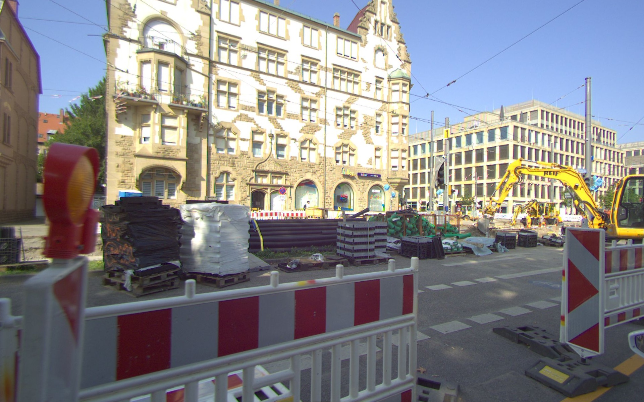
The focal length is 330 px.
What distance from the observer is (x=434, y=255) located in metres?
9.06

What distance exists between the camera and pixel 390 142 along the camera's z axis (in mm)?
36050

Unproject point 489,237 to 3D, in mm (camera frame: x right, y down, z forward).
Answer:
(5500, 1093, 11015)

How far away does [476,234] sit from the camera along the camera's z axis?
36.6ft

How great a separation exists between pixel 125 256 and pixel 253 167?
23934 mm

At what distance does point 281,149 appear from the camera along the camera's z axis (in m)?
30.2

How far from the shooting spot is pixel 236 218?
5962 mm

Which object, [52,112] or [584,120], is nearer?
[584,120]

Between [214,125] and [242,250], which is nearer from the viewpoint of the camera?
[242,250]

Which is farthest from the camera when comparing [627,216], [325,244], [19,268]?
[627,216]

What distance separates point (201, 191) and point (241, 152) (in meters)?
4.62

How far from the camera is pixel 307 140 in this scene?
31.5m

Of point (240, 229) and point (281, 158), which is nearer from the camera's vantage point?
point (240, 229)

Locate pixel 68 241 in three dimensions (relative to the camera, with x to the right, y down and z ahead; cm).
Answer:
(-976, 138, 1261)

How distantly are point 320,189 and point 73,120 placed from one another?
38626mm

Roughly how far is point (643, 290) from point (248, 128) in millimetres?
27244

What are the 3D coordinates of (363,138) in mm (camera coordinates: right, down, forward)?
(4051, -6529, 34610)

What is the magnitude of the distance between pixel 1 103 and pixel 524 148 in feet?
264

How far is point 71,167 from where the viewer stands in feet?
133

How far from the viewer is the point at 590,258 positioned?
2893mm

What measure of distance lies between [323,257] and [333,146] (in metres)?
26.5

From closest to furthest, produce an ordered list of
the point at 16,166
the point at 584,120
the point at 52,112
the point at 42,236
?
the point at 42,236, the point at 584,120, the point at 16,166, the point at 52,112

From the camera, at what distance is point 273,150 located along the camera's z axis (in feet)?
96.9
